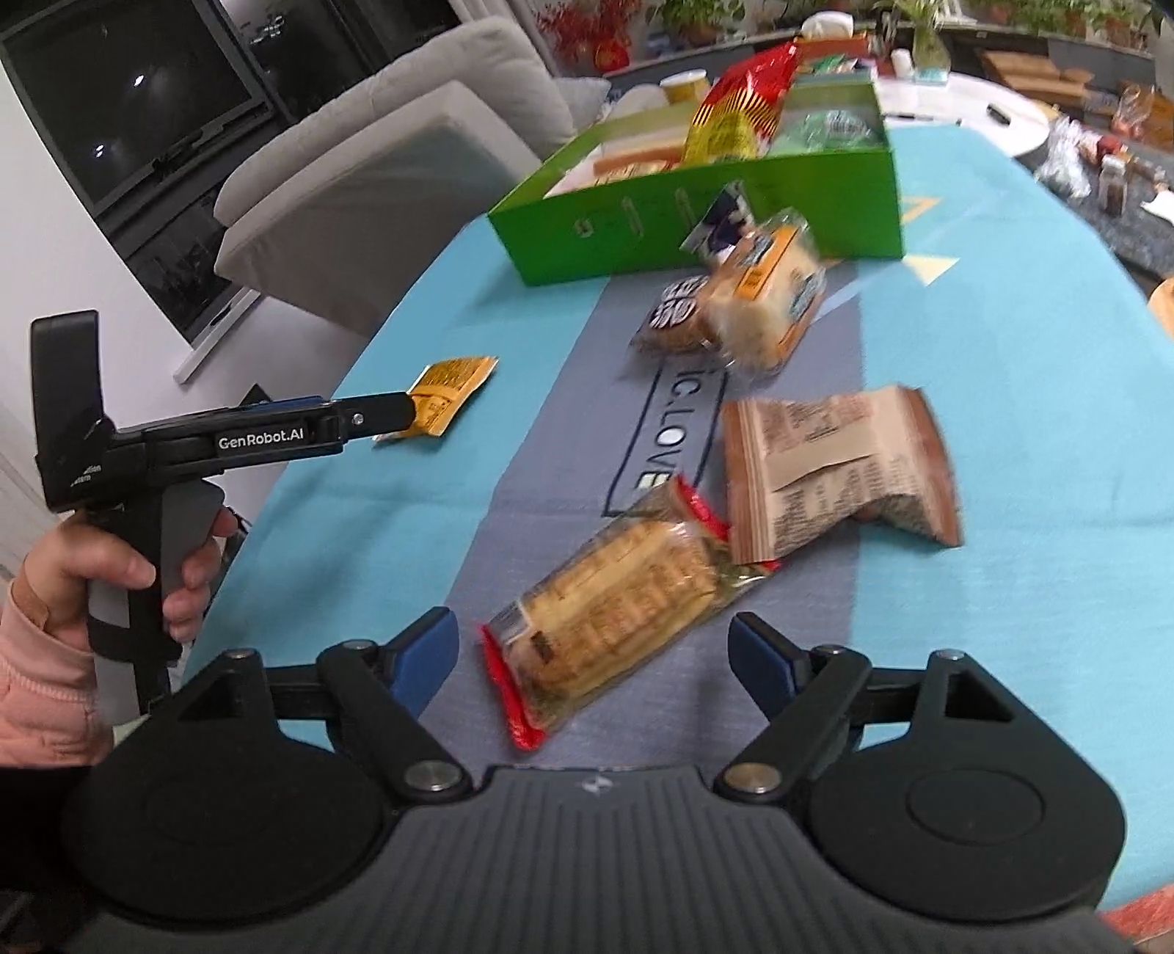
**If you stood beside the camera facing the same way as the lens, which side is the folded packet seen at (829, 461) on, left or right?**
Right.

**Drawing a vertical divider line midway between the cracker pack and the folded packet seen at (829, 461), which side of it is the folded packet seen at (829, 461) on, left or right?**
Right.

